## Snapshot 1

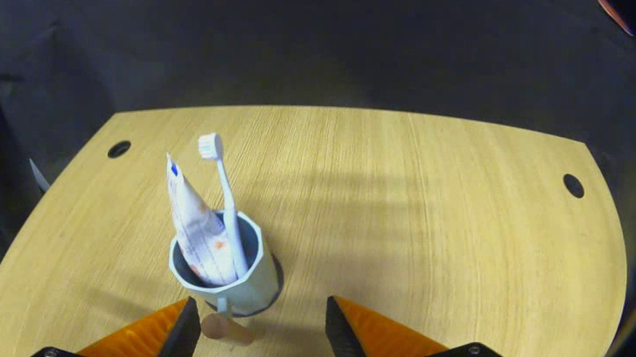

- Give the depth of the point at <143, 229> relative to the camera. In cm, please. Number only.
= 37
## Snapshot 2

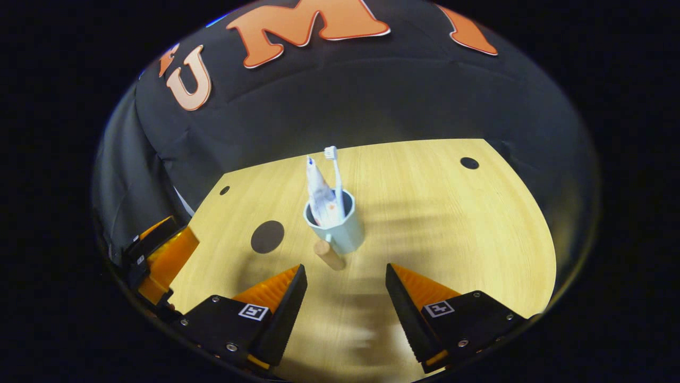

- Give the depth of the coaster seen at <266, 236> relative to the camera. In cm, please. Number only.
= 35
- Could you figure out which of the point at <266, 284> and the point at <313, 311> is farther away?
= point at <313, 311>
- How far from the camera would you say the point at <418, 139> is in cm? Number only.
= 50
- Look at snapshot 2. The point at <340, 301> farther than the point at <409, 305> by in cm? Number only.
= 14
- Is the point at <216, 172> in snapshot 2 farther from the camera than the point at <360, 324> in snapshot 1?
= yep
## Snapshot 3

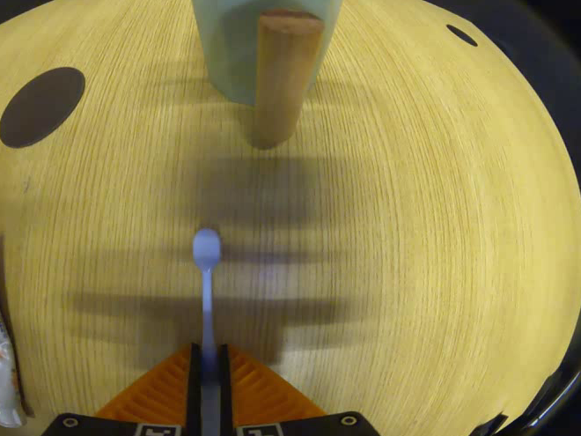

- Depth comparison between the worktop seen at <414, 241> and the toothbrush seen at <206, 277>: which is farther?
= worktop
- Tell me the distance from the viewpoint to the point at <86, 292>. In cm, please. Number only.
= 12
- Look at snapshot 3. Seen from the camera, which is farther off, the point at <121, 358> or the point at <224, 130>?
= point at <224, 130>
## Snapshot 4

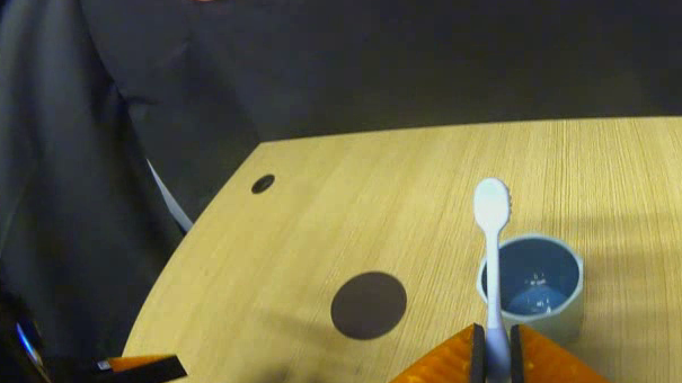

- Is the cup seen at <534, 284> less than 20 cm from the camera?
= nope
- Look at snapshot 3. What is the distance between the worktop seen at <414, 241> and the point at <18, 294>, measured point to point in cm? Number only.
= 26
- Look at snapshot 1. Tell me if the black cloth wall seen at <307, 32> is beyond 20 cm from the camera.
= yep
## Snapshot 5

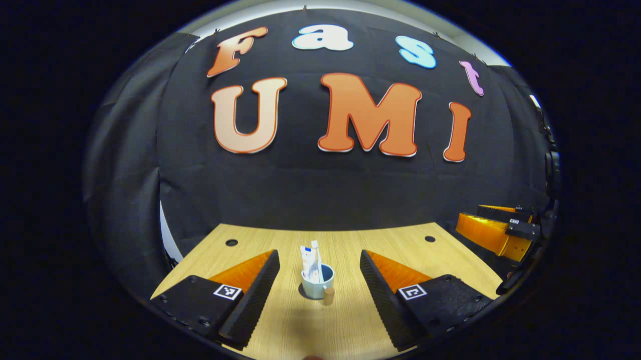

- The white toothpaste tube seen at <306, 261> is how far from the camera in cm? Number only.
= 30
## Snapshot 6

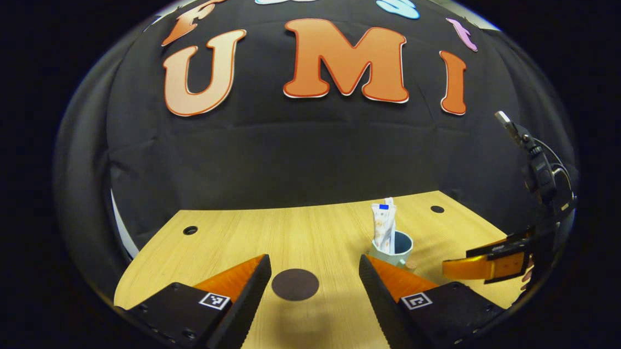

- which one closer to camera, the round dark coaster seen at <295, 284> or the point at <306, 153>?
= round dark coaster seen at <295, 284>
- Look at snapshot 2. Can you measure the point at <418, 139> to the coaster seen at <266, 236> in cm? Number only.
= 55
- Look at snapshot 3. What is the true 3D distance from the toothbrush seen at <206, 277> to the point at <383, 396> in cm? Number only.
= 14
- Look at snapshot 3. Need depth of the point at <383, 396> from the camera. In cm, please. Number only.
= 14
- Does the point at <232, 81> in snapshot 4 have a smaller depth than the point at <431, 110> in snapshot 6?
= nope
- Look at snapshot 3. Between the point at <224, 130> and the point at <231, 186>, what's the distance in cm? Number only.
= 4
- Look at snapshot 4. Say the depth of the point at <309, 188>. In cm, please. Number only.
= 63
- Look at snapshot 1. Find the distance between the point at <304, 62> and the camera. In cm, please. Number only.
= 45
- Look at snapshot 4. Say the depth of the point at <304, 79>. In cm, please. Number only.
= 59
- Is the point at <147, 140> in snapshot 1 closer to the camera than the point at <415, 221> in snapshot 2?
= nope
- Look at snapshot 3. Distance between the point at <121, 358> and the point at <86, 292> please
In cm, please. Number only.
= 5
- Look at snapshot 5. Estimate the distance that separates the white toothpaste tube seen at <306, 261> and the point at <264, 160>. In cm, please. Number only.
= 40
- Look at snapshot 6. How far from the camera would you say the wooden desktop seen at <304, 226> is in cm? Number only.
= 51
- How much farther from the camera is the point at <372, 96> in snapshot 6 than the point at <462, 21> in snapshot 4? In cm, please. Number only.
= 7
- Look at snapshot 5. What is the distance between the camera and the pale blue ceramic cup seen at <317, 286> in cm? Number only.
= 28
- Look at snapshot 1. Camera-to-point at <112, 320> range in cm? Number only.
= 25
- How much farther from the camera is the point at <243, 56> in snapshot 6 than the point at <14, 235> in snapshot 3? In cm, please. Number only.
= 24
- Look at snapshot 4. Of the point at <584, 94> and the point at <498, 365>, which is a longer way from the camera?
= point at <584, 94>
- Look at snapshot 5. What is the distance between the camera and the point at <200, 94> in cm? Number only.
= 40
